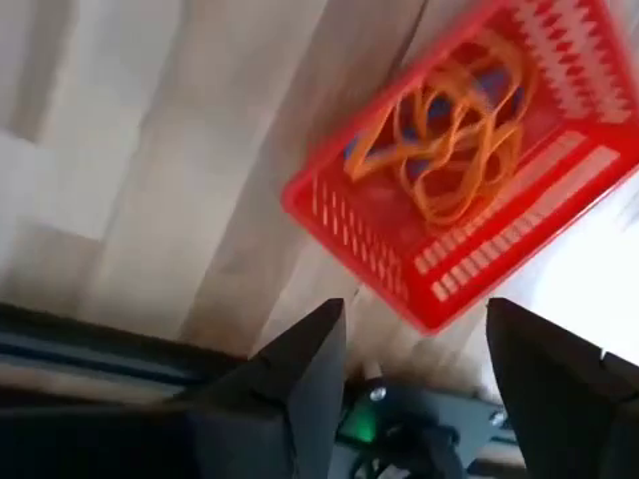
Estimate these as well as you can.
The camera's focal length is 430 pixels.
Operator: quick check: the red slotted plastic basket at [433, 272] left or right of the tool tip
Robot: Hmm, right.
Operator: Along the approach direction, how far is the red slotted plastic basket past the fingertips, in m?
Robot: 0.138 meters forward.
